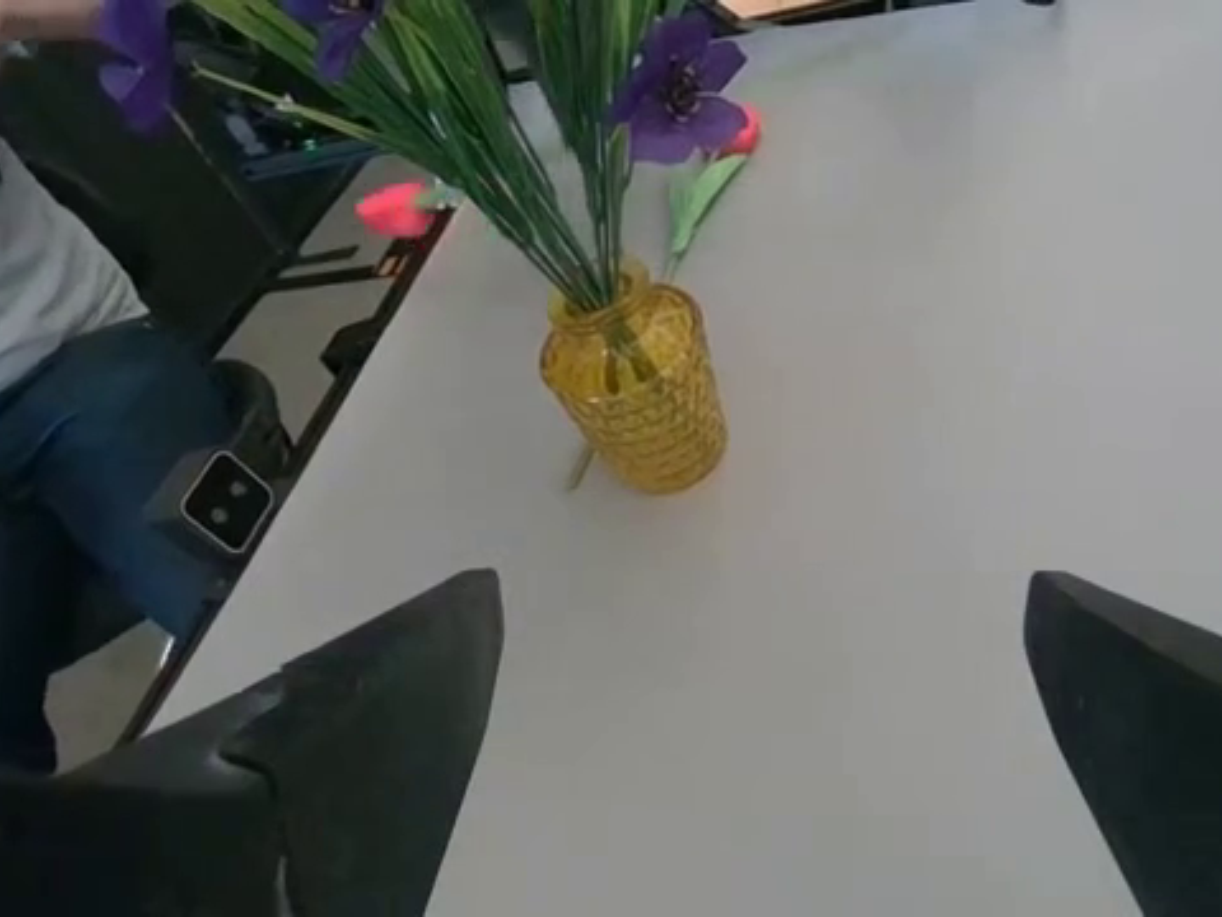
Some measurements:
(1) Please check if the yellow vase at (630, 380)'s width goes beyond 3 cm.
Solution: yes
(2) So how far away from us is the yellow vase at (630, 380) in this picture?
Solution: around 33.7 cm
